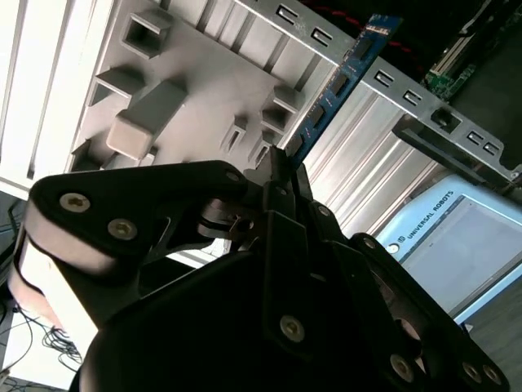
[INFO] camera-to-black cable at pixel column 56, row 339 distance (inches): 66.2
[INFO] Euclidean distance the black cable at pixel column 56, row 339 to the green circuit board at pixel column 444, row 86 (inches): 80.4
